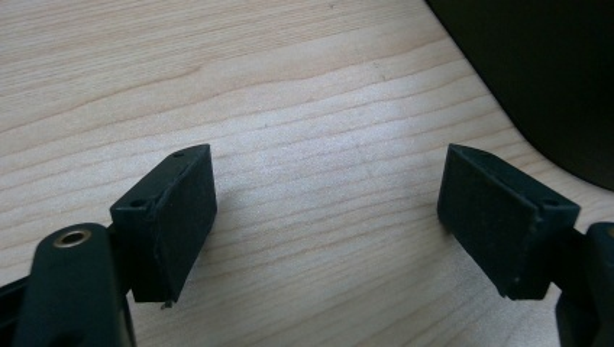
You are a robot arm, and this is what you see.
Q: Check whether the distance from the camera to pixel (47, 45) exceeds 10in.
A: No
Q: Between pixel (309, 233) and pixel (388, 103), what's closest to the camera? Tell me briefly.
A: For pixel (309, 233) versus pixel (388, 103), closer to the camera is pixel (309, 233).
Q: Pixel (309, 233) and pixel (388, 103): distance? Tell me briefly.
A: Taking depth into account, pixel (309, 233) and pixel (388, 103) are 2.3in apart.
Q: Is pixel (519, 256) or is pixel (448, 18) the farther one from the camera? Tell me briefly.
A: When pixel (519, 256) and pixel (448, 18) are compared by camera distance, the farther is pixel (448, 18).
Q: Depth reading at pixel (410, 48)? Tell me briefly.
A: In this image, the depth of pixel (410, 48) is roughly 5.2in.
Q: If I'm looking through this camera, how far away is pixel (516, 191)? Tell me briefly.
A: From the viewpoint of this photo, pixel (516, 191) is 2.6in away.
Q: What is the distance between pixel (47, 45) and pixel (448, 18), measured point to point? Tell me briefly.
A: Pixel (448, 18) lies at a distance from pixel (47, 45) of about 6.7in.
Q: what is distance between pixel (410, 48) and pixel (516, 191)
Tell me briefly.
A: The actual distance between pixel (410, 48) and pixel (516, 191) is close to 3.5in.
